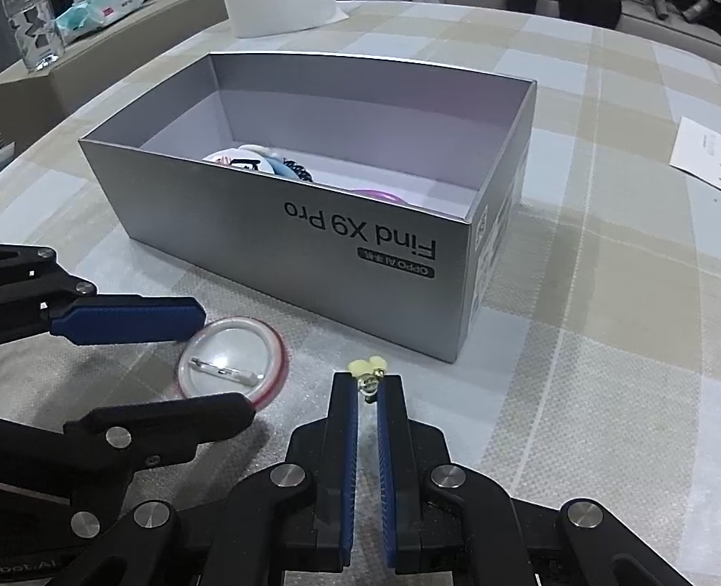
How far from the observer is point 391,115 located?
0.198m

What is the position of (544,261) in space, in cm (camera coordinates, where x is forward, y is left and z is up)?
(17.6, -7.8, 1.3)

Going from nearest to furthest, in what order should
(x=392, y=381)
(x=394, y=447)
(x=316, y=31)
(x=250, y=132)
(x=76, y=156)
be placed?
(x=394, y=447)
(x=392, y=381)
(x=250, y=132)
(x=76, y=156)
(x=316, y=31)

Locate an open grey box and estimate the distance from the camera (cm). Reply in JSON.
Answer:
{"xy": [356, 242], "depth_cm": 12.5}

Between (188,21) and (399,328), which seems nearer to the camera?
(399,328)

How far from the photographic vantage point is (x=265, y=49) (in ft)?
1.293

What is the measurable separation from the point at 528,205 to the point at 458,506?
0.536 ft

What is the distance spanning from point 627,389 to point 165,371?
17.2cm

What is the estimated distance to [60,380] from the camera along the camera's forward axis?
6.25 inches

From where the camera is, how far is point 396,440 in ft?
0.302

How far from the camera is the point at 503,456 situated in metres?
0.127

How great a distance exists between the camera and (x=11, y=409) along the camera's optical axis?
0.149 meters

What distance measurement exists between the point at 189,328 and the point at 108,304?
0.034 metres

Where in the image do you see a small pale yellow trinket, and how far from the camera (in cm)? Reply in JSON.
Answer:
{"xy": [366, 367], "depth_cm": 13.1}

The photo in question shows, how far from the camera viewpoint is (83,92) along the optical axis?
0.417 meters

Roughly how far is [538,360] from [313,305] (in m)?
0.085

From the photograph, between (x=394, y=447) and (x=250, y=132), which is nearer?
(x=394, y=447)

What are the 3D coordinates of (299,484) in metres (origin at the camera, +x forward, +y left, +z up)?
(0.077, 0.011, -0.036)

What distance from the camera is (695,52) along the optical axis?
0.719 m
